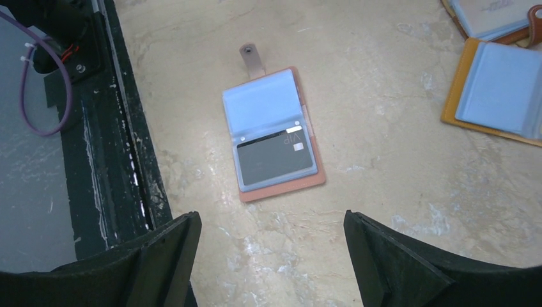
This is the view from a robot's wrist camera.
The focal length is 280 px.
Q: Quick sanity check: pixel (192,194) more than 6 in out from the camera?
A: Yes
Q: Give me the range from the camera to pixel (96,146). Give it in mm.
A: 415
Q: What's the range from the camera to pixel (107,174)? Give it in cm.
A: 39.8
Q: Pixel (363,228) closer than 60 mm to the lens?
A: No
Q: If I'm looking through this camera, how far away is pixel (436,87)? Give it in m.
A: 0.318
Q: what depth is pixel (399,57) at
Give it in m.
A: 0.338
